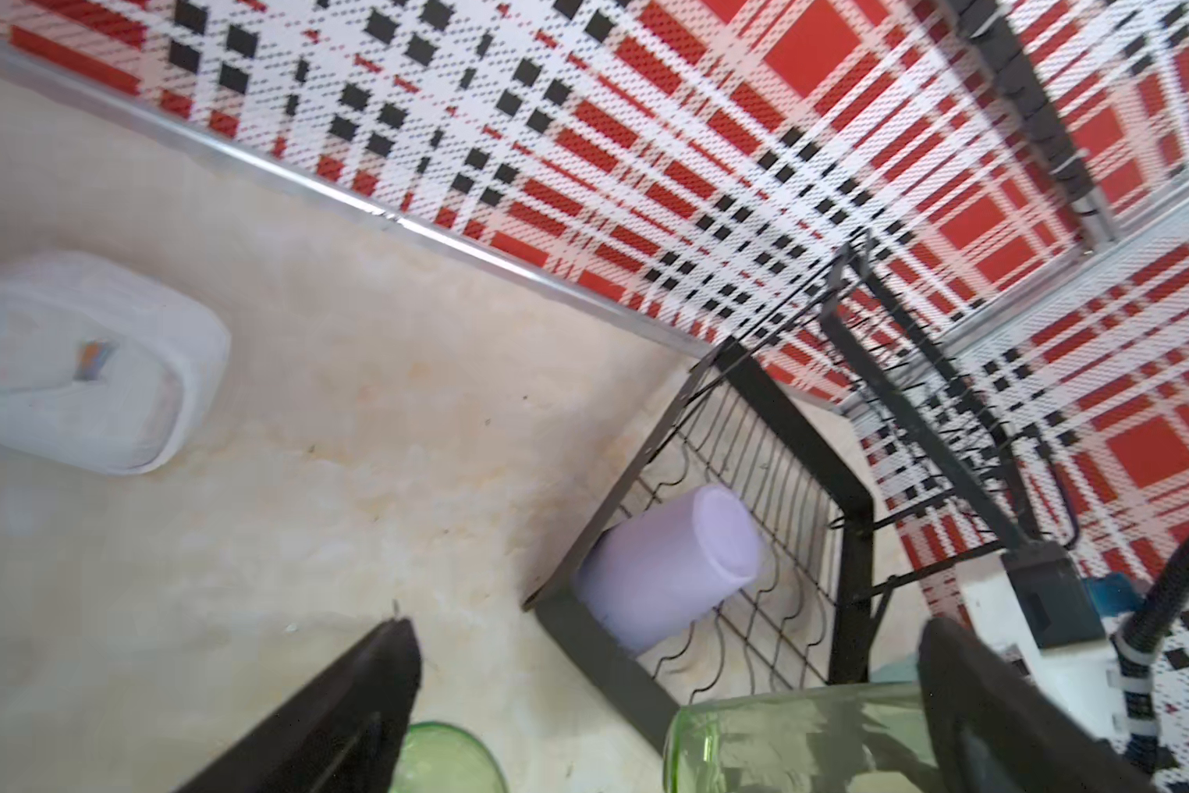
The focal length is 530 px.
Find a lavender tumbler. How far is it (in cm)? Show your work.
Position in the image: (674, 558)
Endpoints: (589, 610), (753, 521)
Apparent size = sqrt((753 - 589)^2 + (610 - 521)^2) = 187 px
Actual size: about 12.3 cm
Distance from the camera = focal length * actual size / apparent size = 530 * 12.3 / 187 = 34.9 cm
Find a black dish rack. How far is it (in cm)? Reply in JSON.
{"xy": [789, 636], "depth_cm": 52.8}
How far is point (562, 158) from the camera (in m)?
0.541
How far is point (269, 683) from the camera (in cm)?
27.3
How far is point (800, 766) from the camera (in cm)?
24.6
